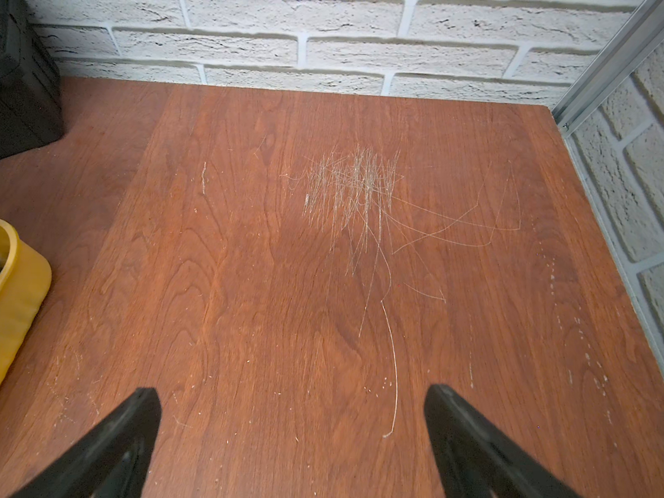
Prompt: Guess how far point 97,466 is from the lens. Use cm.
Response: 5.9 centimetres

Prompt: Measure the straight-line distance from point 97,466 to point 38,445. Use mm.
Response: 277 millimetres

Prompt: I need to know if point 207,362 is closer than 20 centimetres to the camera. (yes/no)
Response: No

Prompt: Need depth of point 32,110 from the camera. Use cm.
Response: 31.6 centimetres

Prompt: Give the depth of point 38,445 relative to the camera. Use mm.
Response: 213 millimetres

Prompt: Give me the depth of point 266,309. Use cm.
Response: 28.9 centimetres

